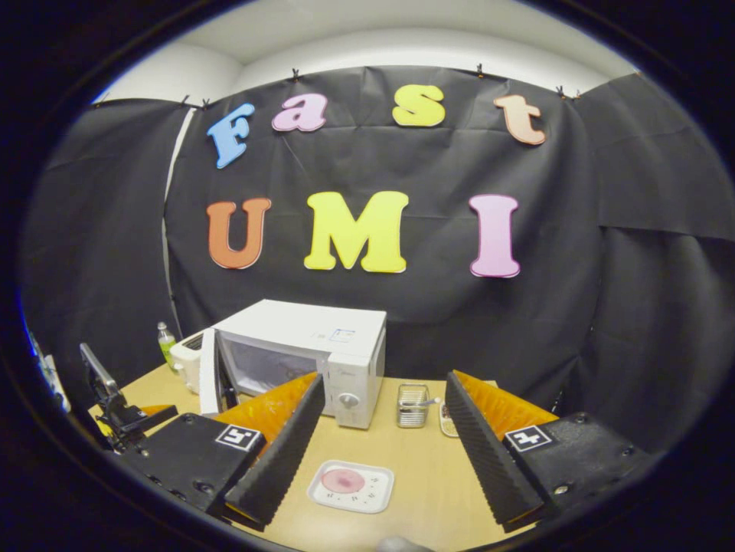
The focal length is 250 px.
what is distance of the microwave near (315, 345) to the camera Roughly 0.481m from the viewpoint.
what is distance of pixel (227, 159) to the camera Roughly 0.739m from the viewpoint.
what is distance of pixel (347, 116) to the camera Roughly 0.744m from the viewpoint.
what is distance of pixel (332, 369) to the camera Roughly 0.438m from the viewpoint.
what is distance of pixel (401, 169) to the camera Roughly 0.746m from the viewpoint.
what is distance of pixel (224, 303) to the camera Roughly 0.817m from the viewpoint.
